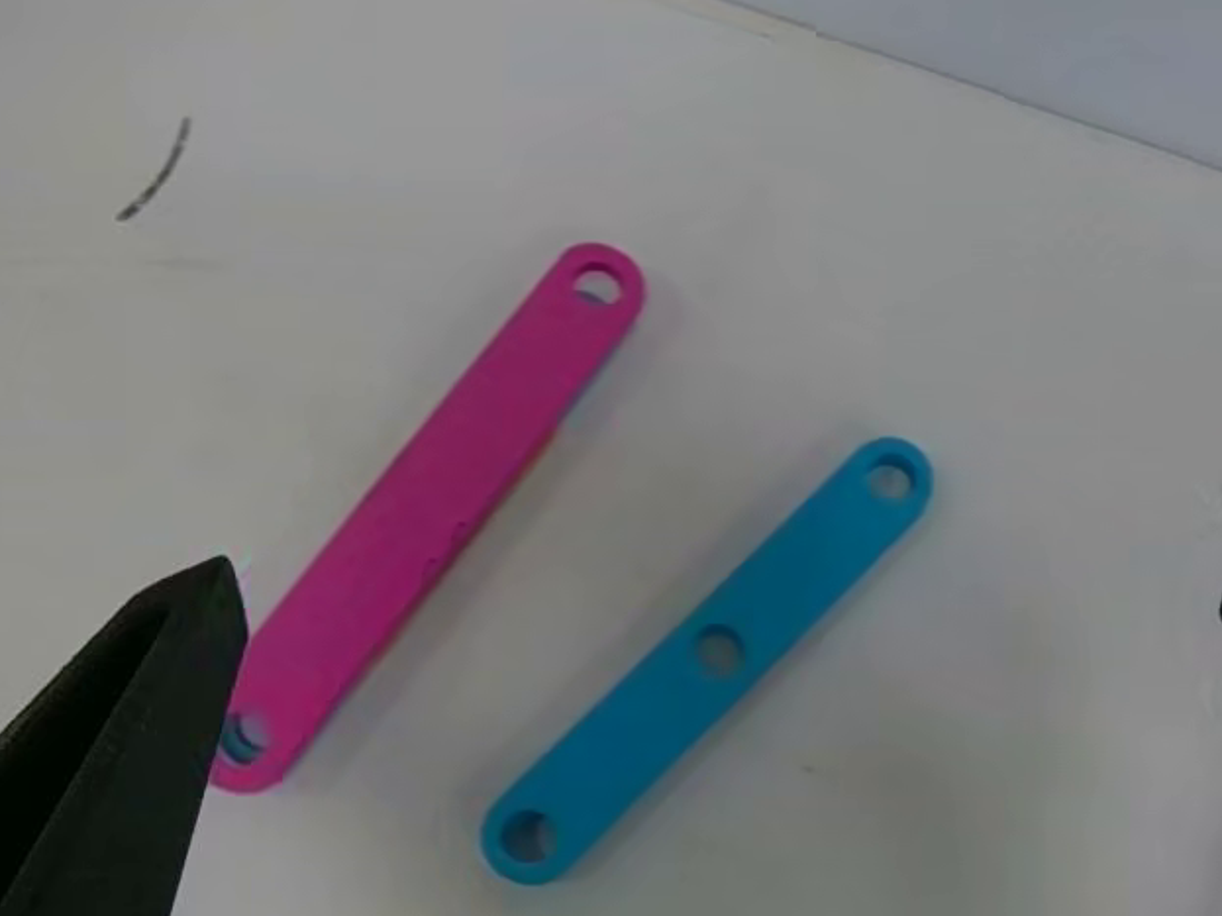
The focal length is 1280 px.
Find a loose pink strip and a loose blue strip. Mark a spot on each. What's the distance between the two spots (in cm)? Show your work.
Loose pink strip: pixel (434, 505), depth: about 24.0 cm
Loose blue strip: pixel (707, 654), depth: about 24.7 cm
Offset in the image plane: about 5.9 cm
Depth offset = 24.7 - 24.0 = 0.7 cm
Straight-line distance = sqrt(offset in the image plane^2 + depth offset^2) = sqrt(5.9^2 + 0.7^2) = 5.9 cm
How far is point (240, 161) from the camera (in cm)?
26.8
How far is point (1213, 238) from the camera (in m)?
0.29
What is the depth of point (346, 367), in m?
0.26
